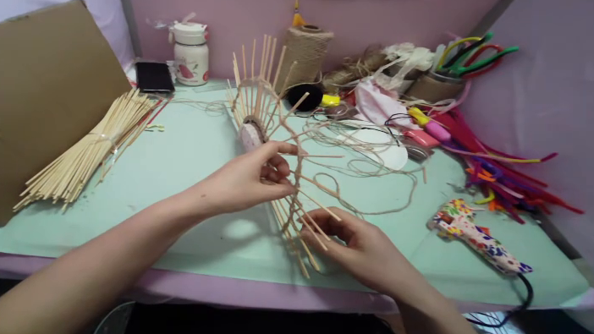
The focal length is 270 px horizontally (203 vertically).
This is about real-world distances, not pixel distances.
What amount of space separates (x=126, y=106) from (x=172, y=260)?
368 millimetres

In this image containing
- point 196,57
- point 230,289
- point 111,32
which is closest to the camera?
point 230,289

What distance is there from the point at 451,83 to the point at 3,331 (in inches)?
33.28

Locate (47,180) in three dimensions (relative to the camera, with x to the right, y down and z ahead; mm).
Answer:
(-322, 26, 286)

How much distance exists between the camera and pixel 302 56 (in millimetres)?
546

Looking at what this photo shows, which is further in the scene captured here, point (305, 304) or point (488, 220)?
point (488, 220)

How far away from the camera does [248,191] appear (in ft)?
0.821

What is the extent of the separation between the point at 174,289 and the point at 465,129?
647 mm

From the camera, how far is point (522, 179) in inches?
20.74

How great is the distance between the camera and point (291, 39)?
0.528m

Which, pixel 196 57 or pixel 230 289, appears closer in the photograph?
pixel 230 289

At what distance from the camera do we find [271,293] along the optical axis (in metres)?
0.329

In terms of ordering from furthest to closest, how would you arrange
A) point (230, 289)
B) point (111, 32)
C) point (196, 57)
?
1. point (196, 57)
2. point (111, 32)
3. point (230, 289)

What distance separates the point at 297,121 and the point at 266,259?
0.377 metres

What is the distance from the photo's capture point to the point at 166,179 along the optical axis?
388 mm

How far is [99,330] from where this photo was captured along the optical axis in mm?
769

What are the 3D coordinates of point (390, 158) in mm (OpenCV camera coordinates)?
(164, -22, 545)

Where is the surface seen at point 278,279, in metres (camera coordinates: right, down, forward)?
(-0.026, 0.176, 0.335)

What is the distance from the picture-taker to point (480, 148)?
1.958 feet

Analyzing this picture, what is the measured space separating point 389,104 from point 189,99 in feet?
1.437

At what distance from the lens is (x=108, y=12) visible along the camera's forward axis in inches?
16.63

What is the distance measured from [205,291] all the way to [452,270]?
319mm

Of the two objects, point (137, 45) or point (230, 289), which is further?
point (137, 45)
